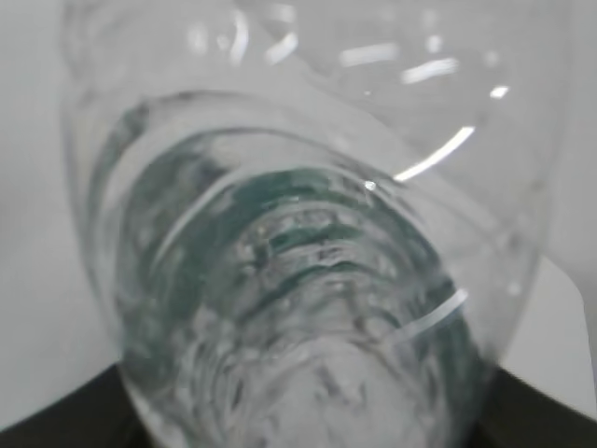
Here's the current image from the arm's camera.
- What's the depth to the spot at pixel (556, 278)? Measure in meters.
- Maybe 0.491 meters.
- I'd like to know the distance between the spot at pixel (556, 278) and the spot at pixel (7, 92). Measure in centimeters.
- roughly 51.7 centimeters
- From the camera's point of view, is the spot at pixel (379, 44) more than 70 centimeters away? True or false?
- False
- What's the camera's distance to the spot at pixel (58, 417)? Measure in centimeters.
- I'd say 6.6 centimeters.
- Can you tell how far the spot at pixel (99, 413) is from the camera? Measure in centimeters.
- It's roughly 6.7 centimeters from the lens.
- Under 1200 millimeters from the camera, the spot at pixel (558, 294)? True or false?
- True
